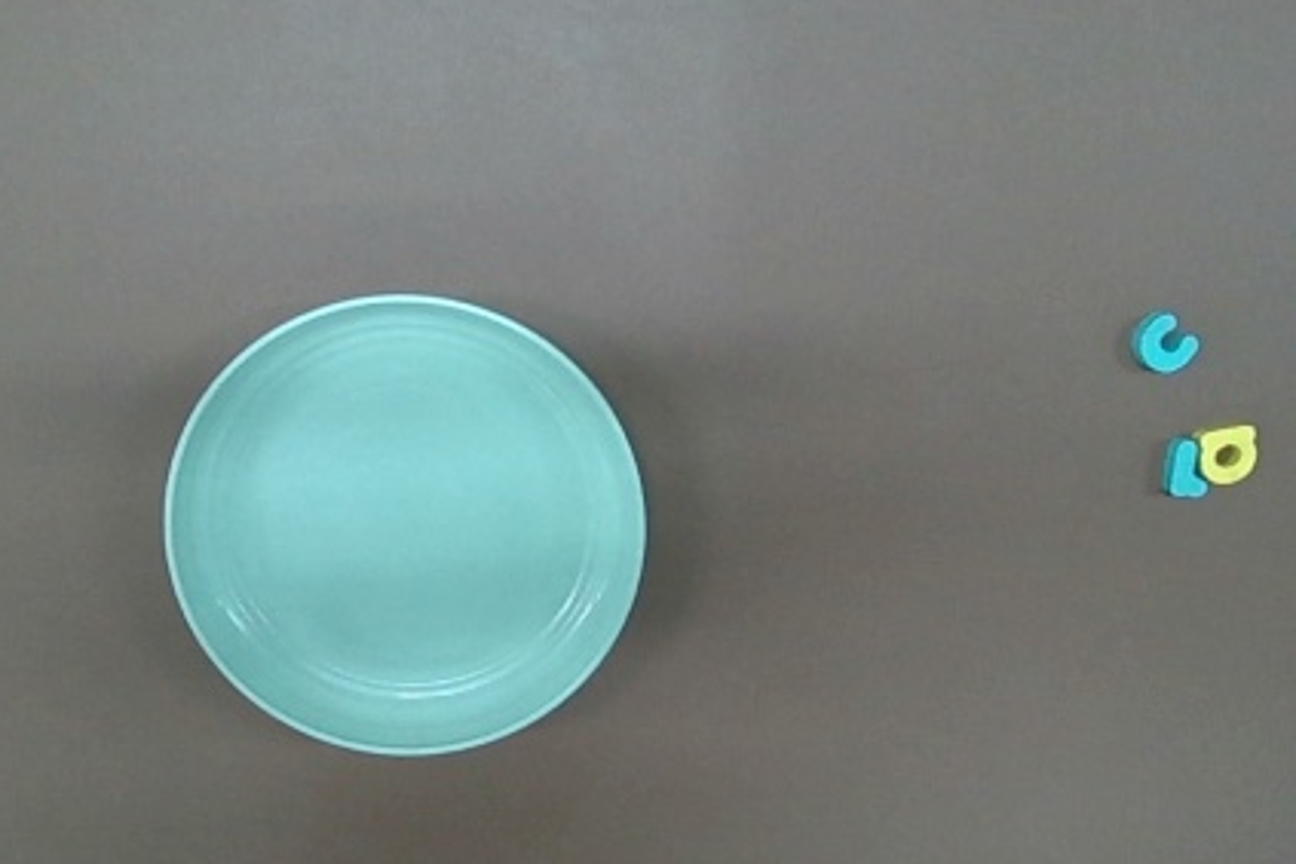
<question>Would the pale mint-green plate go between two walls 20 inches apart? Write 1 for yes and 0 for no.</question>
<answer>1</answer>
